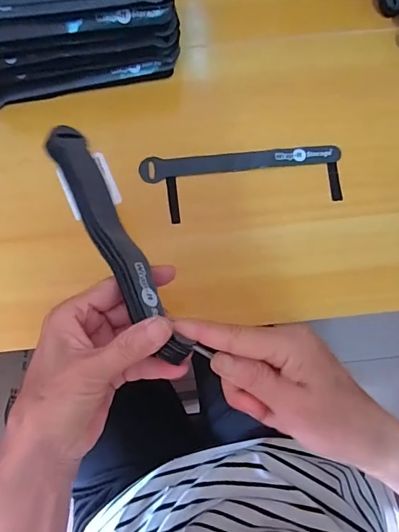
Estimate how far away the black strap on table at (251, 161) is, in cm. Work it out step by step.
Opposite edges: (138, 170), (339, 158)
Physical span: about 20.3 cm
Span in the image = sqrt((339 - 138)^2 + (170 - 158)^2) = 201 px
Focal length: about 410 px
Depth = focal length * physical span / span in the image = 410 * 20.3 / 201 = 41.4 cm
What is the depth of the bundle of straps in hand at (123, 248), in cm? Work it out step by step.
Opposite edges: (55, 126), (178, 365)
Physical span: about 18.1 cm
Span in the image = sqrt((178 - 55)^2 + (365 - 126)^2) = 269 px
Depth = focal length * physical span / span in the image = 410 * 18.1 / 269 = 27.6 cm
